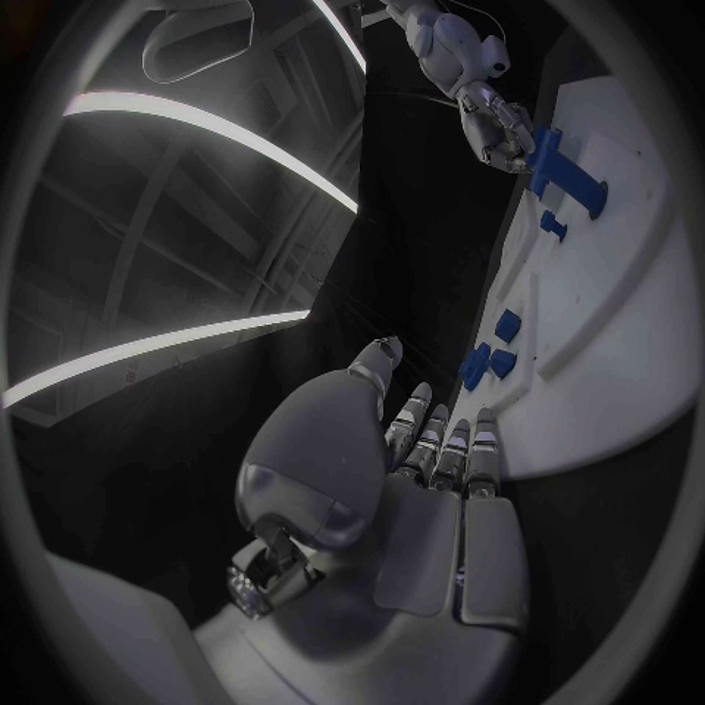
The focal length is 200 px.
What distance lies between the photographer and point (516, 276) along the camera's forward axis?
193mm

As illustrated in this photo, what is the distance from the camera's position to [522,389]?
9.5 centimetres

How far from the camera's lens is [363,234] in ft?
4.933
